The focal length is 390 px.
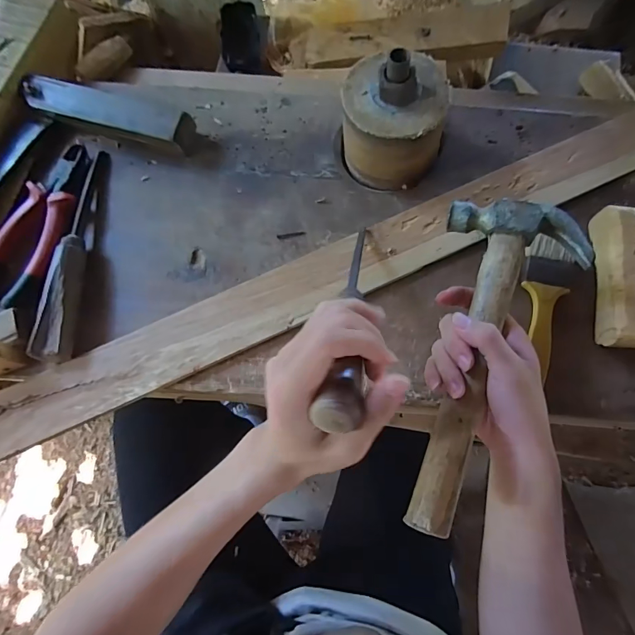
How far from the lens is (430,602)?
1.743 ft

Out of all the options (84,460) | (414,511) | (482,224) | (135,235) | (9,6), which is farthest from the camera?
(84,460)

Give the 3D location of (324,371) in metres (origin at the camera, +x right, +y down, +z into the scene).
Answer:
(0.005, 0.031, 0.220)

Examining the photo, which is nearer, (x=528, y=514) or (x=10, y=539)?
(x=528, y=514)

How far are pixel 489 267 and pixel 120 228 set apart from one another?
1.213 ft

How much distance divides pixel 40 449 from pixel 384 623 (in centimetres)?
123.5

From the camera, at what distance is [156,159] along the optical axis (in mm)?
471

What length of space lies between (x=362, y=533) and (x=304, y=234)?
1.544 ft

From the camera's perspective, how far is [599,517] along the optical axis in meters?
0.905

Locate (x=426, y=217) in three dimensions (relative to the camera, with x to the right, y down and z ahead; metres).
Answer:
(0.115, -0.101, 0.404)

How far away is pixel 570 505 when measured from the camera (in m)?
0.925

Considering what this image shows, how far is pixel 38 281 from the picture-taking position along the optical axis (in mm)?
410

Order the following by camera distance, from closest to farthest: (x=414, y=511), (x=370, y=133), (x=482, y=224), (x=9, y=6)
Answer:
(x=414, y=511), (x=482, y=224), (x=370, y=133), (x=9, y=6)

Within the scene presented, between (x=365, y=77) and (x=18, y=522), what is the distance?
146.9cm

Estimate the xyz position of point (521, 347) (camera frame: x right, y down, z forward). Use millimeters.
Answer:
(165, 25, 301)

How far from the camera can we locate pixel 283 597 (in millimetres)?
460

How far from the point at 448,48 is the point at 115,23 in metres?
0.487

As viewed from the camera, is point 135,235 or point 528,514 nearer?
point 528,514

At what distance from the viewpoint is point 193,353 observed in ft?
1.276

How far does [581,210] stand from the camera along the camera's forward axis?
1.290 ft

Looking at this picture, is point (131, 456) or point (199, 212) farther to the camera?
point (131, 456)

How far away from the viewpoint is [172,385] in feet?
1.279

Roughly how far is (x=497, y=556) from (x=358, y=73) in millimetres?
470
